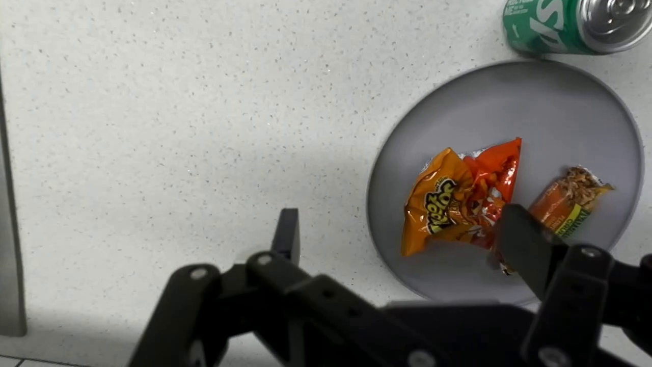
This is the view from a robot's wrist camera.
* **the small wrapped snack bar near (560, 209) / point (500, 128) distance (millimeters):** 99
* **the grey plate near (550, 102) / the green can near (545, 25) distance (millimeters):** 98
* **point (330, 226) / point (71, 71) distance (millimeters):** 278
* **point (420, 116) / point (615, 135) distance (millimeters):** 186
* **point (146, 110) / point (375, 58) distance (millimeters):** 214
